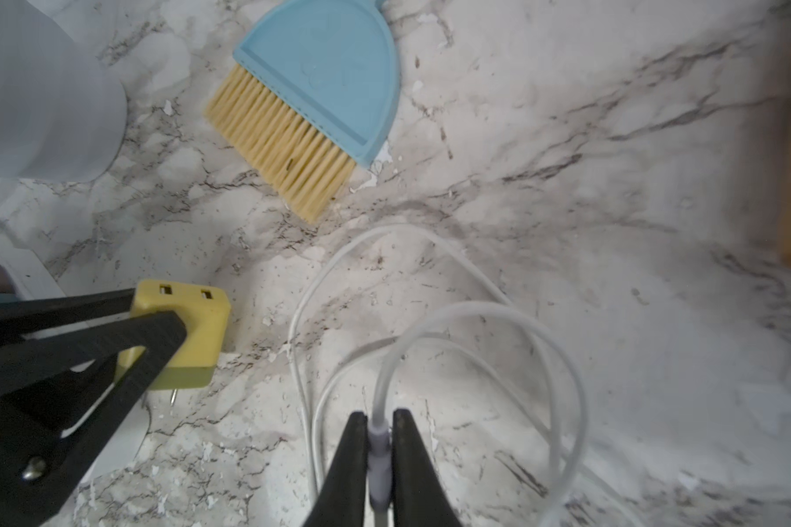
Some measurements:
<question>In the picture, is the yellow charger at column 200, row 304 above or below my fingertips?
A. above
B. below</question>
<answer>A</answer>
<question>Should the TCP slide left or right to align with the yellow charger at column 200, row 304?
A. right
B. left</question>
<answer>B</answer>
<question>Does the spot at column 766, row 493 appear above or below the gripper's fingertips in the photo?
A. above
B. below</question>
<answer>B</answer>
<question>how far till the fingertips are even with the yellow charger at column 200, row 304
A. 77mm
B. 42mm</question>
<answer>B</answer>
